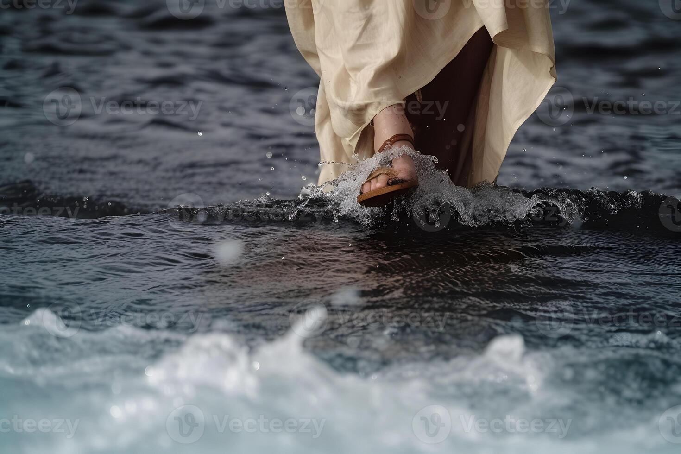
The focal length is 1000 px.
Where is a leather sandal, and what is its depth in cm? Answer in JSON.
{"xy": [392, 181], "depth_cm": 163.9}
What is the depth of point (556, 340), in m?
1.345
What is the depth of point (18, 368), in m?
1.322
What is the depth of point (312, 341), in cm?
134.7
